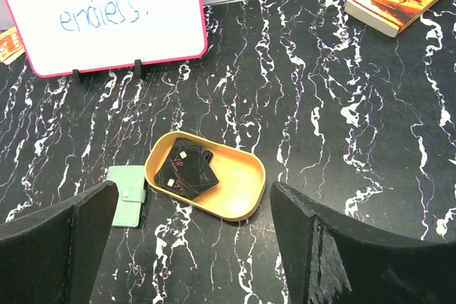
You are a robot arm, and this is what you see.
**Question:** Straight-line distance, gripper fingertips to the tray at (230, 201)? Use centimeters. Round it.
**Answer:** 29 centimeters

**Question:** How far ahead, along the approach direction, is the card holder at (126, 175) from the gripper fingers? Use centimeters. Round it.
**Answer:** 20 centimeters

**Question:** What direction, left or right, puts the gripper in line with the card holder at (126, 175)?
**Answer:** left

